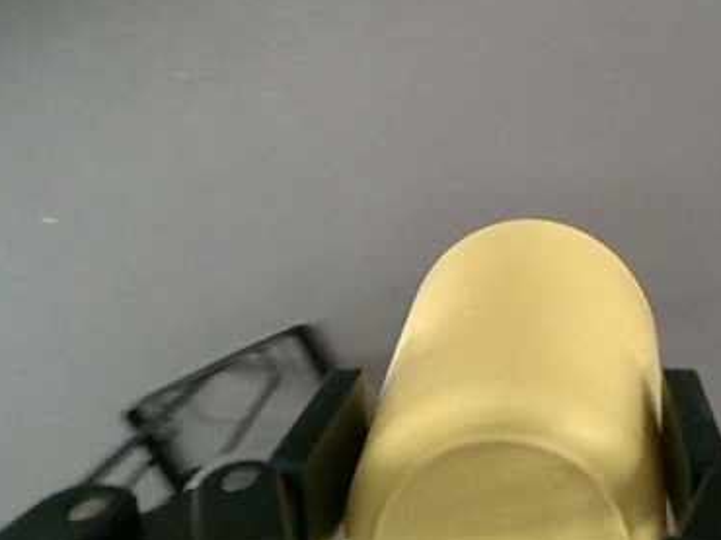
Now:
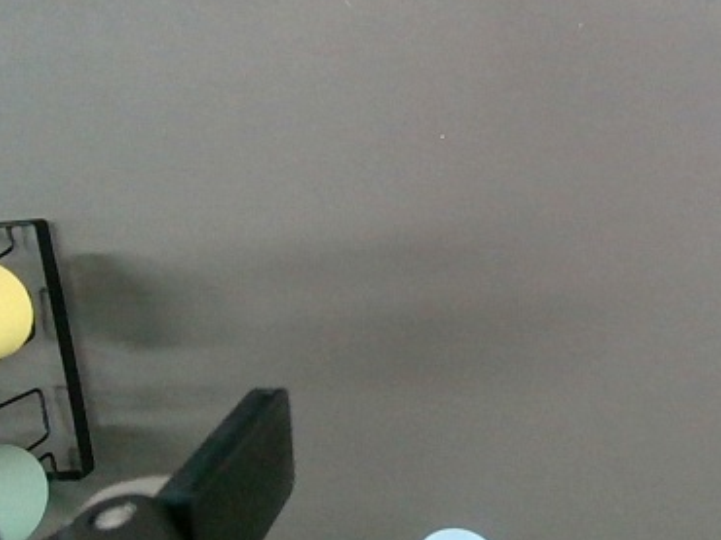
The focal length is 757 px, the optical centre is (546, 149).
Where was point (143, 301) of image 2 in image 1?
hidden
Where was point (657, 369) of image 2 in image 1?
out of view
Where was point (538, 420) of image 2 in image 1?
out of view
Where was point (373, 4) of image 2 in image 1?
out of view
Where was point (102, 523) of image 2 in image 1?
on the gripper
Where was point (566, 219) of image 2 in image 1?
out of view
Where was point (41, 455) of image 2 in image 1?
out of view
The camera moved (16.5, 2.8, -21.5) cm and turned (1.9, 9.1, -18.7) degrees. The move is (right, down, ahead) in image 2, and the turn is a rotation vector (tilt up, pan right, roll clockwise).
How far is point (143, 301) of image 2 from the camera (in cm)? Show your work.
In image 1: hidden, so can't triangulate
Depth ≈ 62.3 cm
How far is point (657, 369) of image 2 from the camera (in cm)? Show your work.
In image 1: out of view, so can't triangulate
Depth ≈ 60.9 cm
